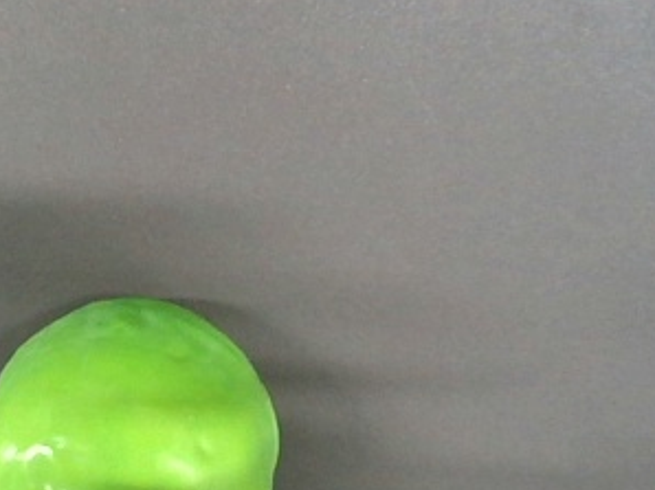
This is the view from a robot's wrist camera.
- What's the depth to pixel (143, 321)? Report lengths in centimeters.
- 20.0 cm
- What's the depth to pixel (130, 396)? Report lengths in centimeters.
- 18.0 cm
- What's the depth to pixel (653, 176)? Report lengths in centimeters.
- 24.4 cm
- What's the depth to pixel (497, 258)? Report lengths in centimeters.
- 24.5 cm
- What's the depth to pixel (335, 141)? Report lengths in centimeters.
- 23.4 cm
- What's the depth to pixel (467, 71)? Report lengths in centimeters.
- 23.3 cm
